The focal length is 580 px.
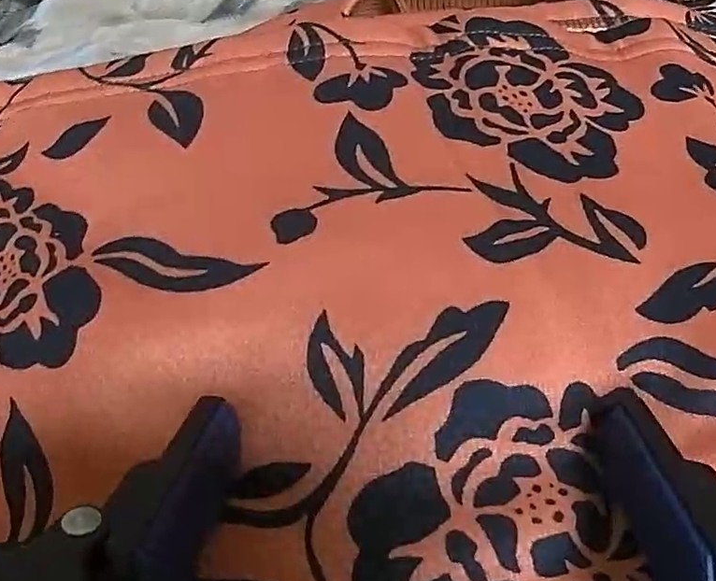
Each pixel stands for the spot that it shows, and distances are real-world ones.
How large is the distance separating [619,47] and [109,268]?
0.186 meters

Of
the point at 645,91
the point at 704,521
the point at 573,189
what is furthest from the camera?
the point at 645,91

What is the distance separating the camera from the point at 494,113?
162 mm

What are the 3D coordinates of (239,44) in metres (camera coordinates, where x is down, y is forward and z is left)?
(-0.085, 0.185, 0.043)

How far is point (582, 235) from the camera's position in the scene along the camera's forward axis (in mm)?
131

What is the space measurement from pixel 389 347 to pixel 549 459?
0.039 meters

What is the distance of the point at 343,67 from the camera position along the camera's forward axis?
0.175 m

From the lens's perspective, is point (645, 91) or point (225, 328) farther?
point (645, 91)

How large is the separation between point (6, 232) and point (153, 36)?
0.152 m

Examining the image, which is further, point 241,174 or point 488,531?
point 241,174

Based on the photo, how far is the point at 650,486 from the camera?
8.2 cm

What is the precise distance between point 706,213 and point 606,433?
3.00 inches

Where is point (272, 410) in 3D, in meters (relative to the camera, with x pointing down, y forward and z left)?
(0.024, 0.112, 0.017)

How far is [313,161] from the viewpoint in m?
0.152

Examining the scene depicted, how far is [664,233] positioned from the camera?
0.130 metres

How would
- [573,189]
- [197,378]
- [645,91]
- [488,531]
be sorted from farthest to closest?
[645,91] → [573,189] → [197,378] → [488,531]

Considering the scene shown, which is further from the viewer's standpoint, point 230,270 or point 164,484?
point 230,270

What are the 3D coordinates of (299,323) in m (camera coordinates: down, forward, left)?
(0.007, 0.122, 0.012)

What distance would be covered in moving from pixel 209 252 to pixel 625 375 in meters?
0.099

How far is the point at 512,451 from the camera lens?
0.340 feet

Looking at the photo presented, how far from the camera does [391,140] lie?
0.510 feet

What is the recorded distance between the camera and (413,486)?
0.102m

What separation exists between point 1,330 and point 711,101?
0.234 meters
